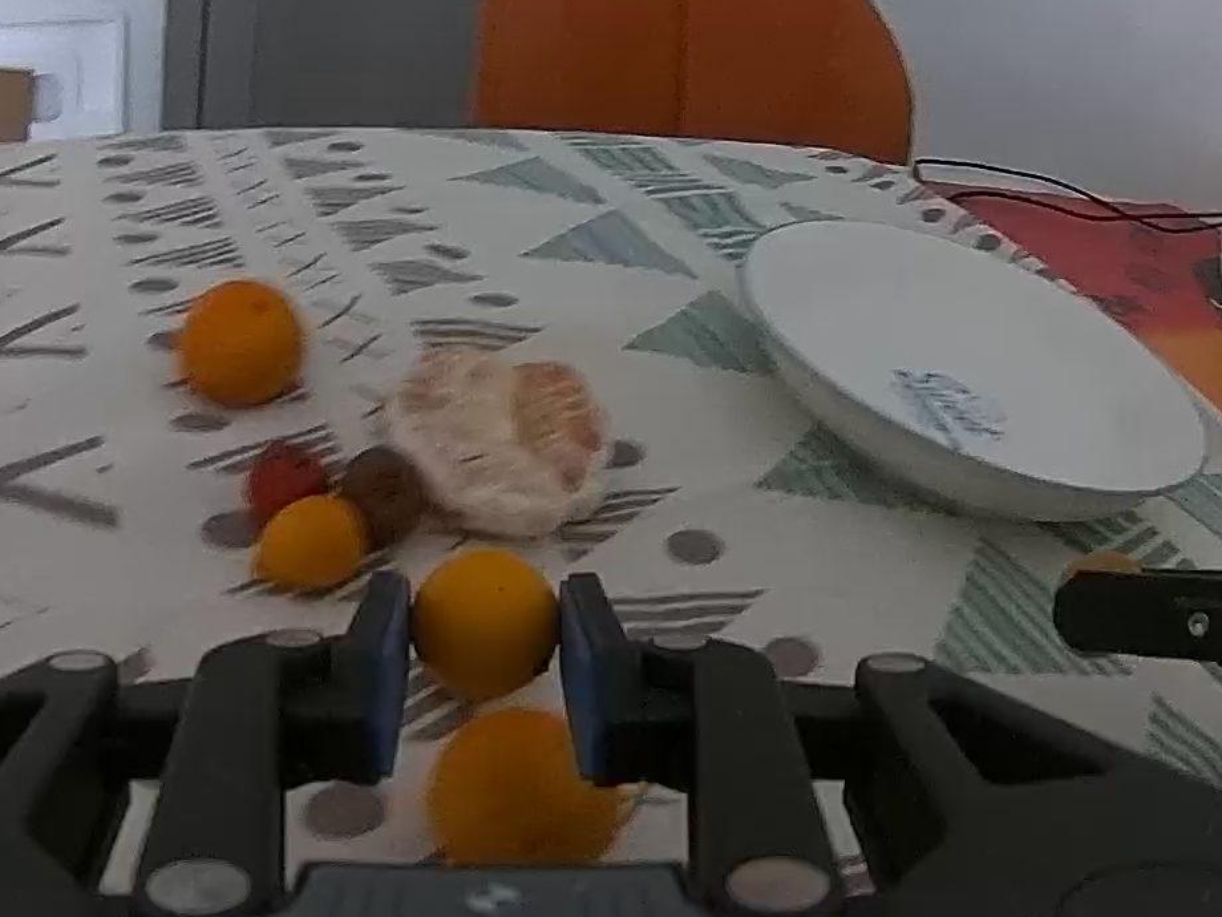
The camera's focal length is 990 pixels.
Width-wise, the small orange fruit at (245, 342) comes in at 39 mm.
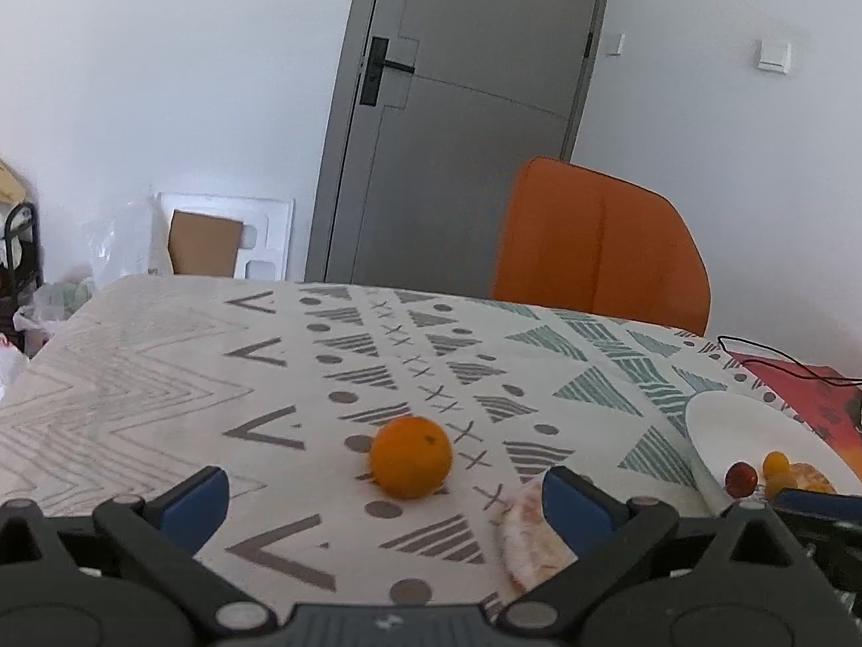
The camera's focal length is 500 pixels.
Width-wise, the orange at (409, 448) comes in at 40 mm.
